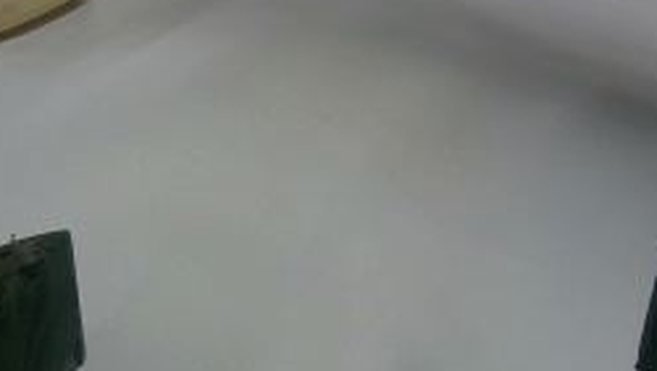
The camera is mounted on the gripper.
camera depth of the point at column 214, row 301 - 0.18 m
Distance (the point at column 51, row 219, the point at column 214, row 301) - 0.07 m
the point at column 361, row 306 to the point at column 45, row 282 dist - 0.13 m
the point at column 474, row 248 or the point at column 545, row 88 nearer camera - the point at column 474, row 248
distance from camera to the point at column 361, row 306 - 0.19 m
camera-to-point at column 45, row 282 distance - 0.08 m
